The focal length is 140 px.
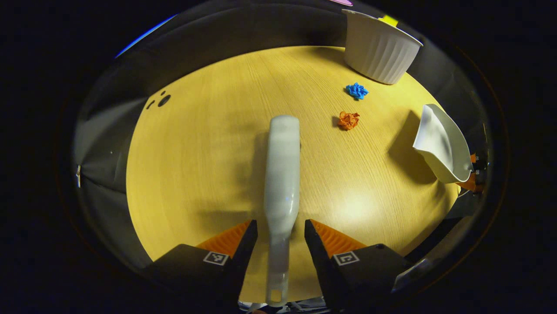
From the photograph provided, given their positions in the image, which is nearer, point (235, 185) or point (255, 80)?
point (235, 185)

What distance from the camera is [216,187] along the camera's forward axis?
187mm

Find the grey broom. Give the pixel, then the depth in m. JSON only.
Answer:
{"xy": [283, 165], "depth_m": 0.133}

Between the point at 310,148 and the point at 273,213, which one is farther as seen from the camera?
the point at 310,148

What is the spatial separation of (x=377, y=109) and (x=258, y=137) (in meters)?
0.255

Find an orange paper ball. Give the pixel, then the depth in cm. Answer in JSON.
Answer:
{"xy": [348, 120], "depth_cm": 19.1}

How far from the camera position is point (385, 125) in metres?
0.211

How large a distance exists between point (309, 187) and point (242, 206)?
0.312ft

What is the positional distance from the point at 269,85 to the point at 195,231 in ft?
1.109

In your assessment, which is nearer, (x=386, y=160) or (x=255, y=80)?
(x=386, y=160)

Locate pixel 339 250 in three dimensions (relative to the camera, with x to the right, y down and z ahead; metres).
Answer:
(0.046, 0.078, 0.076)

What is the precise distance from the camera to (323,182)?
0.182m

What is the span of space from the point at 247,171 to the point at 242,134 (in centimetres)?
7.0

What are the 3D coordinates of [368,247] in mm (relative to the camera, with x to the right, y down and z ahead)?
(65, 72, 65)

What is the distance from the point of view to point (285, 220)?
0.388 feet

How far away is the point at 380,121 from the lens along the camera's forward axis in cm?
21.3

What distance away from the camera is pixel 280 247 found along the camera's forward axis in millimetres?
110

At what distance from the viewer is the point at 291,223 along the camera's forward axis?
0.395ft

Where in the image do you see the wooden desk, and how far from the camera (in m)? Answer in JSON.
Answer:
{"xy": [195, 152], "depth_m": 0.212}

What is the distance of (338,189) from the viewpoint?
17.6 centimetres
